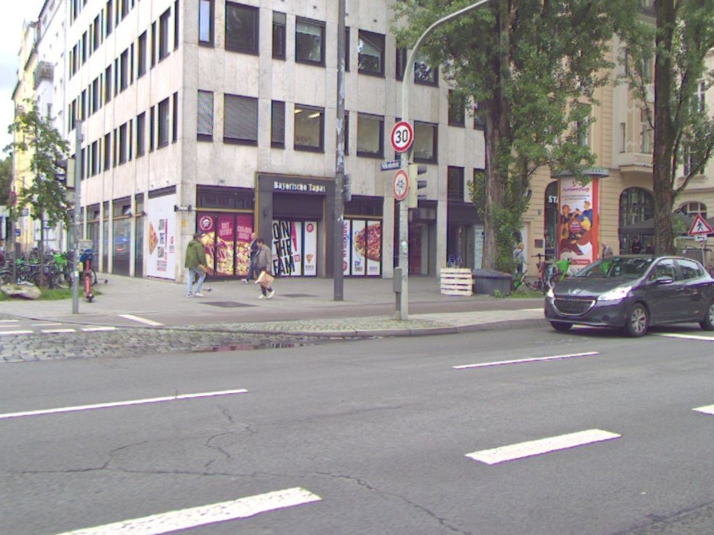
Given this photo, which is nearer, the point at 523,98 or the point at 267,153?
the point at 523,98

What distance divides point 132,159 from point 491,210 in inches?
616

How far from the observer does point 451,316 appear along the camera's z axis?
1462 centimetres

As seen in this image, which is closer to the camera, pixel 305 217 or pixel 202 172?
pixel 202 172

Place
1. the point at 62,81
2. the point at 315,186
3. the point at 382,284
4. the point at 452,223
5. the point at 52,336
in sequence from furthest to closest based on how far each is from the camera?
the point at 62,81 > the point at 452,223 > the point at 315,186 > the point at 382,284 > the point at 52,336

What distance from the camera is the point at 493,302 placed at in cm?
1836

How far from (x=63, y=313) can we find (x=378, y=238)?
18288mm

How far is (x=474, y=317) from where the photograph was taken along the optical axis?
14.4 metres

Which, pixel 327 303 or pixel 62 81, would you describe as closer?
pixel 327 303

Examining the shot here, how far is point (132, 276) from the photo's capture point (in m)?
25.6

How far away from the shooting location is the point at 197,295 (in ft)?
59.1

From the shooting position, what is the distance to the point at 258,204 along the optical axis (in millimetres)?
26051

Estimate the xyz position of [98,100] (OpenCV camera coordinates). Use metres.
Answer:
(-13.42, -8.30, 34.56)

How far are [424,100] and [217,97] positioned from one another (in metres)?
10.3

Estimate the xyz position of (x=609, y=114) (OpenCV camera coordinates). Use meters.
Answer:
(13.45, -8.00, 39.59)

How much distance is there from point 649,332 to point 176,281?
14.8 meters

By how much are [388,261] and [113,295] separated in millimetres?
14988

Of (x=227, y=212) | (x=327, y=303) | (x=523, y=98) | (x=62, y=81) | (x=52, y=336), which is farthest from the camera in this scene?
(x=62, y=81)

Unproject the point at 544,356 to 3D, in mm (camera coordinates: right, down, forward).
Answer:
(2504, 1152, 9994)

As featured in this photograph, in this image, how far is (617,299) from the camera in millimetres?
13228

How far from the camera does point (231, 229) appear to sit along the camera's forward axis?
83.9 ft

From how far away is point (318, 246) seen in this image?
92.6 ft

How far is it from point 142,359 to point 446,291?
43.7ft
